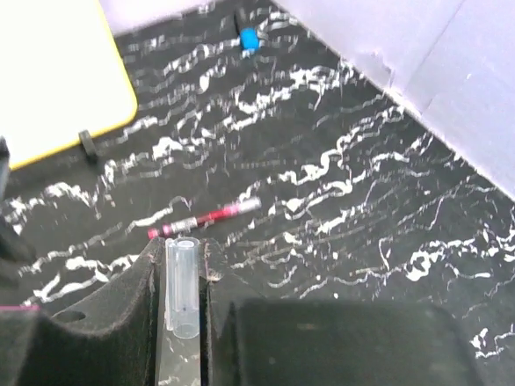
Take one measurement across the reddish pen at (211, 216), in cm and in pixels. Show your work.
Physical span ≈ 14.2 cm
Endpoints: (149, 236), (260, 202)
Span in pixels = √((260 - 149)² + (236 - 202)²) = 116 px
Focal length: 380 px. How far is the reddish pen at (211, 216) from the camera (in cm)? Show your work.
Depth = focal length × physical span / span in pixels = 380 × 14.2 / 116 = 46.5 cm
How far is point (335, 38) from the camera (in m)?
0.635
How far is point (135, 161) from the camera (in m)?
0.507
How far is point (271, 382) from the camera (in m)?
0.030
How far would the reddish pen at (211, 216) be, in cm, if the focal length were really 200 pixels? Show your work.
Depth = focal length × physical span / span in pixels = 200 × 14.2 / 116 = 24.5 cm
